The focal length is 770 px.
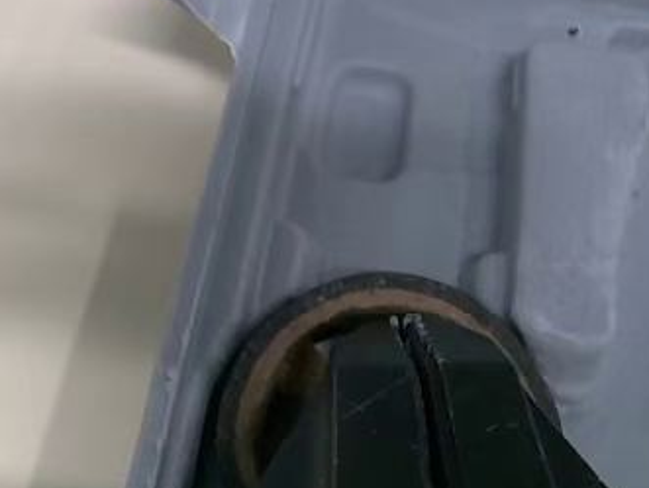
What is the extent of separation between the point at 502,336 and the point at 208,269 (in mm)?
40

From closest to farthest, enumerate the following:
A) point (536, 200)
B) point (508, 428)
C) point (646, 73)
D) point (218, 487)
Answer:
point (508, 428), point (218, 487), point (536, 200), point (646, 73)

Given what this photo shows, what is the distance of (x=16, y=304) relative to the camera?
0.111 m

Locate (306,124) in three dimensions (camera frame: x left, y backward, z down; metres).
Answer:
(0.003, -0.122, -0.019)

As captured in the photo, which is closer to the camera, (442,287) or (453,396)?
(453,396)

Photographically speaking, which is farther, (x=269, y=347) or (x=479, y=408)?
(x=269, y=347)

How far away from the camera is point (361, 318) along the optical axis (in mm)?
102

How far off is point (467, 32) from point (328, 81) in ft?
0.092

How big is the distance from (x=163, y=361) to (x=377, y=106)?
5.6cm

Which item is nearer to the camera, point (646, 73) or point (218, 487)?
point (218, 487)

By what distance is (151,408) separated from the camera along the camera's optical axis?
91 millimetres

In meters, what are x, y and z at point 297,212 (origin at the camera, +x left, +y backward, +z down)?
(0.004, -0.114, -0.005)

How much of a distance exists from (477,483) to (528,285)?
4.9 cm

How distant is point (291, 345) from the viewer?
0.099 meters

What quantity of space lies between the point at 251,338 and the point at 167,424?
0.016m

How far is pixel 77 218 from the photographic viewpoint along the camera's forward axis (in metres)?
0.118

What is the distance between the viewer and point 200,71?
134 millimetres

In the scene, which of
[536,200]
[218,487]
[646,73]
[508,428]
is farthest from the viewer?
[646,73]

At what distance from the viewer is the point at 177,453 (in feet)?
0.294

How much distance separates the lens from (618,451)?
0.333ft

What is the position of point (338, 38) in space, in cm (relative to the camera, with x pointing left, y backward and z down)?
(-0.2, -13.1, -3.4)

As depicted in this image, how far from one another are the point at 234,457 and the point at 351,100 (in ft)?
0.200

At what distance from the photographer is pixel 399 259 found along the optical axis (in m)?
0.112
